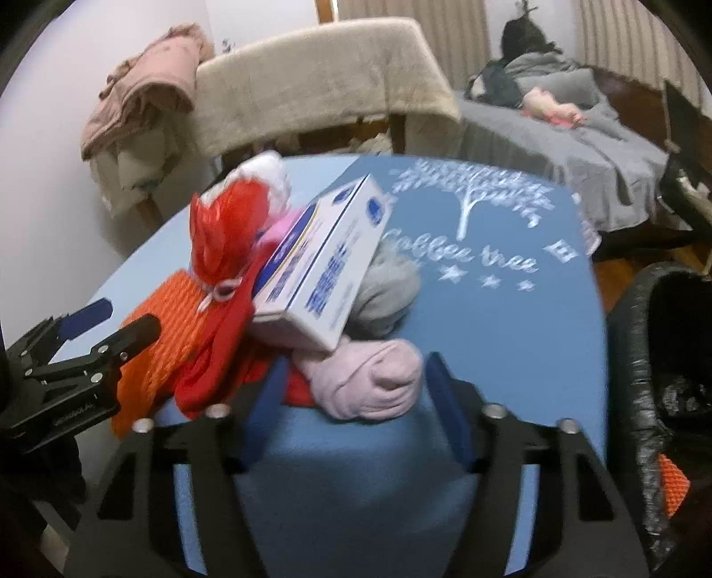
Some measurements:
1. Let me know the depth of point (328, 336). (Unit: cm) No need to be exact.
about 12 centimeters
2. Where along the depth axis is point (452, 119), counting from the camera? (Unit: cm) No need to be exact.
about 50 centimeters
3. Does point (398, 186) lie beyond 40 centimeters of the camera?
no
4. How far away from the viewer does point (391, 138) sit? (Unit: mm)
about 690 millimeters
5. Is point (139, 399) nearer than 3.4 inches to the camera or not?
no
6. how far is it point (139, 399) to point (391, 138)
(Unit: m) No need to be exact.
about 0.80 meters
